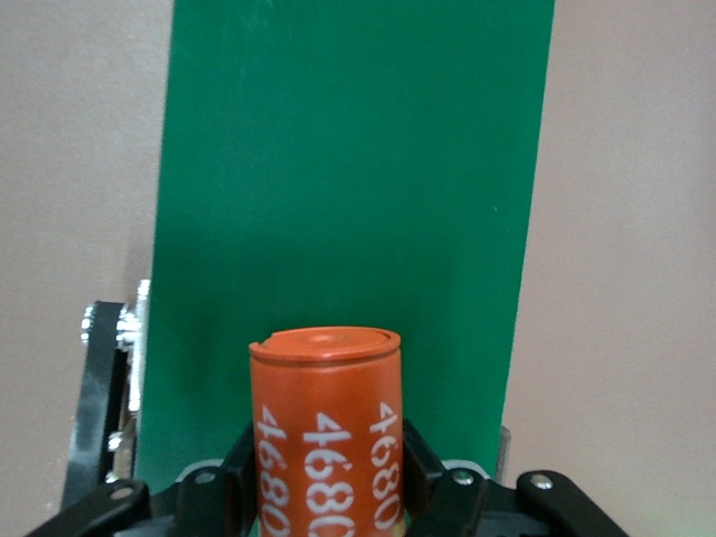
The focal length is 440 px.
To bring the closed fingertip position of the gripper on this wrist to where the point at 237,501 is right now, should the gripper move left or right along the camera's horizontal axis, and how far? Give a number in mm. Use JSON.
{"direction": "left", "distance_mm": 24}

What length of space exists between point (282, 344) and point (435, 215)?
8.6cm

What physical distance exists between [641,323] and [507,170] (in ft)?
0.666

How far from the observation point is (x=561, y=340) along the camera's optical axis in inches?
11.39

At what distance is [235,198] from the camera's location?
0.516 ft

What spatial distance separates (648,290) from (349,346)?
0.282 metres

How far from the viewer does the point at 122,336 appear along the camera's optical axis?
0.589 ft

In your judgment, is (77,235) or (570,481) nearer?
(570,481)

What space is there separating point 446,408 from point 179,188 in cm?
13.7

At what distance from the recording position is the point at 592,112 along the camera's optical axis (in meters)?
0.284

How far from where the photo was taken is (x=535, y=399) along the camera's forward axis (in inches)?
11.28

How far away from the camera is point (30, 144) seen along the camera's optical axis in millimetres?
198

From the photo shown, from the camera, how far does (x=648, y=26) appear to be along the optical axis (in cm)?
29.2

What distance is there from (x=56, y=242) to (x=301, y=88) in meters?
0.140

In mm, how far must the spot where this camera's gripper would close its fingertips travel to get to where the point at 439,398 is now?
48

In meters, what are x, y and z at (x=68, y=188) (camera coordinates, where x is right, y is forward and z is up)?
(-0.138, 0.203, 0.040)

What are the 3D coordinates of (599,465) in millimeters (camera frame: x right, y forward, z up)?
(169, 305, -137)

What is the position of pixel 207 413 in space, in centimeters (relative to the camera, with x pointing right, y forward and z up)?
(-5.7, 16.0, -5.2)

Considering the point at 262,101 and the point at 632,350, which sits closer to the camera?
the point at 262,101

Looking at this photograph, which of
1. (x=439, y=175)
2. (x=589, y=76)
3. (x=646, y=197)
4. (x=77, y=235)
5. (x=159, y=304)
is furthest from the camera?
(x=646, y=197)

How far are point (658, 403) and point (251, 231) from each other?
324 mm

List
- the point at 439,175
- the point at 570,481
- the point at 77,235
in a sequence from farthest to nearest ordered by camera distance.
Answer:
1. the point at 77,235
2. the point at 439,175
3. the point at 570,481

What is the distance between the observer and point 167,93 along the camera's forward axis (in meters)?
0.149

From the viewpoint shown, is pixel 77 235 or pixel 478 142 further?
pixel 77 235

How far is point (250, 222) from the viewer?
0.523 feet

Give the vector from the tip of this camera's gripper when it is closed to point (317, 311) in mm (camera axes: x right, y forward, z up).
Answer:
(-7, 4, 47)

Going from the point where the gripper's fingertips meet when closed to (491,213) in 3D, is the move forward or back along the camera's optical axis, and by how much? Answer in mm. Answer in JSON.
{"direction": "forward", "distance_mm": 19}
